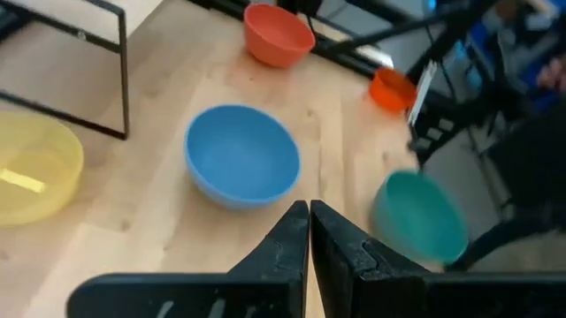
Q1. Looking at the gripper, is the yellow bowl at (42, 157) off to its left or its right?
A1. I'm going with left.

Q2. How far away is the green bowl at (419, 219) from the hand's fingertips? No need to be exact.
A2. About 44 cm straight-line.

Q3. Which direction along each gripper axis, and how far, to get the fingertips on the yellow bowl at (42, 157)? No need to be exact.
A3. It's 28 cm to the left, 5 cm down and 20 cm forward in the gripper's frame.

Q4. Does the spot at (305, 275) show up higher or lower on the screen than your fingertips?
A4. The spot at (305, 275) is lower in the image.

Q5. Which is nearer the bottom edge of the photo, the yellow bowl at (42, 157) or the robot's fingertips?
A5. The robot's fingertips are nearer the bottom of the photo than the yellow bowl at (42, 157).

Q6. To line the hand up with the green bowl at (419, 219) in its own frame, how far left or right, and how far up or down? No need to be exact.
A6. The alignment correction needed for the green bowl at (419, 219) in the gripper's frame is 22 cm to the right and 20 cm down.

